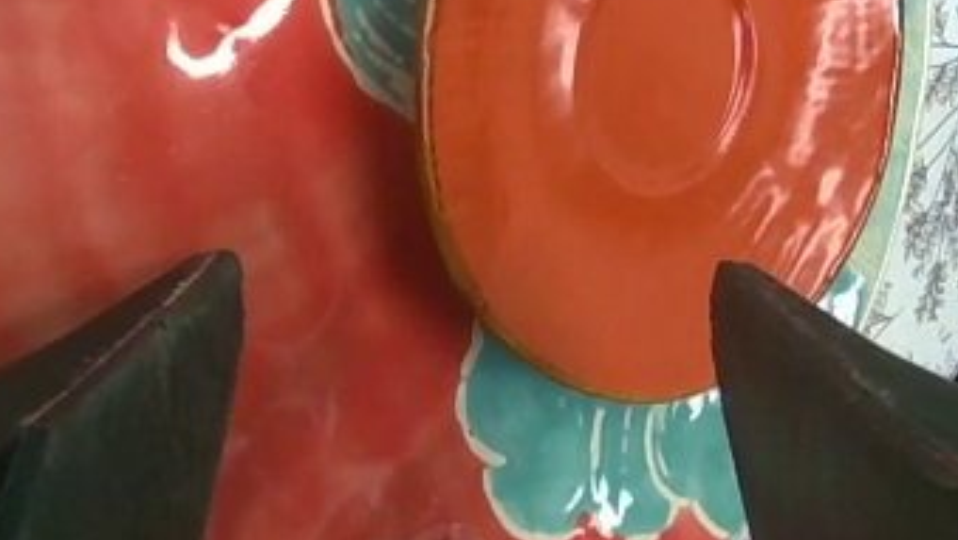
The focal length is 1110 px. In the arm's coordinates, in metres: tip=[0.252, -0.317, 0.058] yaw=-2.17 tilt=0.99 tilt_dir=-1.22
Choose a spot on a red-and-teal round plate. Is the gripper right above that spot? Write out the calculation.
Red-and-teal round plate: at (86, 24)
Going straight down, the gripper lands at: (356, 246)
Gap right in the picture ≈ -0.042 m
Gap up in the picture ≈ 0.034 m
Picture right, in the arm's axes = (cos(yaw), sin(yaw)) = (cos(-2.17), sin(-2.17)) = (-0.564, -0.826)
Picture up, in the arm's axes = (-sin(yaw), cos(yaw)) = (0.826, -0.564)
Move = gap right × picture right + gap up × picture up = -0.042 × (-0.564, -0.826) + 0.034 × (0.826, -0.564) = (0.052, 0.016) m
New position = tip + move = (0.252, -0.317) + (0.052, 0.016) = (0.304, -0.301) m
Distance to move = √(0.052² + 0.016²) = 0.054 m
Lined up (within 0.02 m)? 0.054 ≥ 0.02, so no
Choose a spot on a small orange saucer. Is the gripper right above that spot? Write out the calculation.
Small orange saucer: at (662, 38)
Going straight down, the gripper lands at: (356, 246)
Gap right in the picture ≈ 0.054 m
Gap up in the picture ≈ 0.031 m
Picture right, in the arm's axes = (cos(yaw), sin(yaw)) = (cos(-2.17), sin(-2.17)) = (-0.564, -0.826)
Picture up, in the arm's axes = (-sin(yaw), cos(yaw)) = (0.826, -0.564)
Move = gap right × picture right + gap up × picture up = 0.054 × (-0.564, -0.826) + 0.031 × (0.826, -0.564) = (-0.005, -0.062) m
New position = tip + move = (0.252, -0.317) + (-0.005, -0.062) = (0.247, -0.379) m
Distance to move = √((-0.005)² + (-0.062)²) = 0.062 m
Lined up (within 0.02 m)? 0.062 ≥ 0.02, so no
